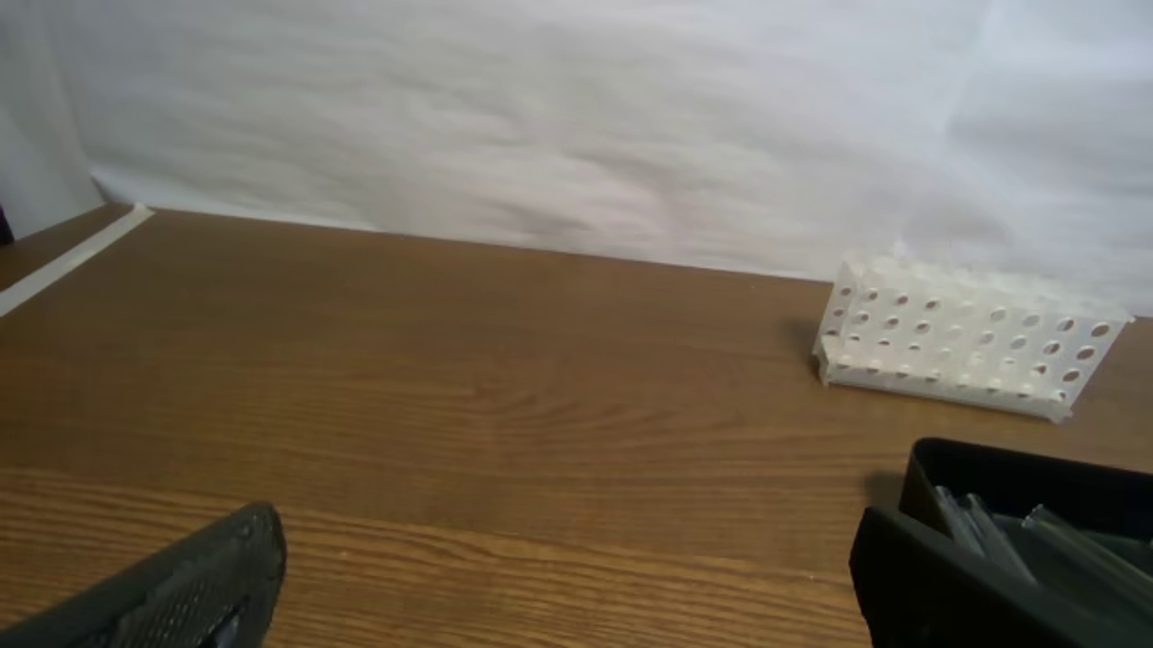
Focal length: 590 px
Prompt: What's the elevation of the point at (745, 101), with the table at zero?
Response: roughly 6.8 inches

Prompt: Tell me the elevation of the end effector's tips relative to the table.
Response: roughly 6.9 inches

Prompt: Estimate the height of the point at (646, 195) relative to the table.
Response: roughly 2.9 inches

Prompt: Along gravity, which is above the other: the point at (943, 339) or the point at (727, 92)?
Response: the point at (727, 92)

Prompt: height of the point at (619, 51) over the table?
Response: roughly 8.1 inches

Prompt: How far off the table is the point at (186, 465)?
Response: roughly 0.0 inches

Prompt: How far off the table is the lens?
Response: roughly 10.0 inches

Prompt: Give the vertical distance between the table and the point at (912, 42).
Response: roughly 9.3 inches

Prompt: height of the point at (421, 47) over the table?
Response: roughly 7.7 inches

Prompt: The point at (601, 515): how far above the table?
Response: roughly 0.0 inches

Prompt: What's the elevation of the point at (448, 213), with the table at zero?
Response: roughly 1.2 inches

